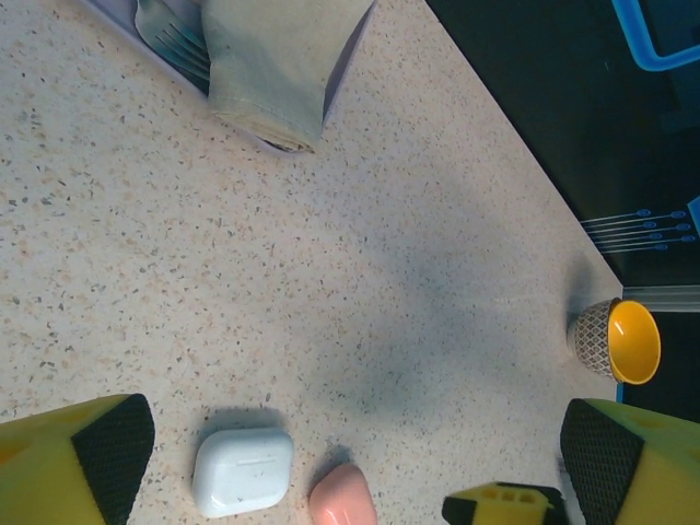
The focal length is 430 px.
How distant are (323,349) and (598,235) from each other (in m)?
0.620

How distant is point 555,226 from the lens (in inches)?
24.26

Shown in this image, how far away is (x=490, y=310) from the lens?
1.542 ft

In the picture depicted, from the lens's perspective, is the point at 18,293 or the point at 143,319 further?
the point at 143,319

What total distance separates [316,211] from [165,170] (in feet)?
0.355

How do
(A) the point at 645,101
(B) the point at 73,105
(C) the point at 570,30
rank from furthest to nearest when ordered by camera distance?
1. (A) the point at 645,101
2. (C) the point at 570,30
3. (B) the point at 73,105

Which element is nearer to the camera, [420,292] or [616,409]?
[616,409]

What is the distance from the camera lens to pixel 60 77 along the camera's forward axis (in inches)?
8.07

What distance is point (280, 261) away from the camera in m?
0.285

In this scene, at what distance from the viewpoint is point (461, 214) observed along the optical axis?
0.442 meters

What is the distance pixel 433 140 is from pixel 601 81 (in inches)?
8.32

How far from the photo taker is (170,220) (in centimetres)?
23.7

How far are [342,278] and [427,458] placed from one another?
0.609 ft

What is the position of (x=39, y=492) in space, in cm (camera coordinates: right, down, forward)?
(-4.7, 3.5, 6.4)

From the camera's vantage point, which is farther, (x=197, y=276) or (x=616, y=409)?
(x=197, y=276)

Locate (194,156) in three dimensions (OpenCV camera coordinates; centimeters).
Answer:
(-9.1, -6.2, 24.9)

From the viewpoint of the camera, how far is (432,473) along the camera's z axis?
37.8 cm

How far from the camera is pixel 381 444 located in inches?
13.25

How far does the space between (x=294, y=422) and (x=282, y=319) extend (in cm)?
6.9

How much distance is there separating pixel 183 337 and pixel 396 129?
0.253m

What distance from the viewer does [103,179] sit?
21.5 cm

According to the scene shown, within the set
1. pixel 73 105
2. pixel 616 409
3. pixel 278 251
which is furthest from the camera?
pixel 278 251

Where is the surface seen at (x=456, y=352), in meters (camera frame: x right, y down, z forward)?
(0.105, 0.089, 0.418)
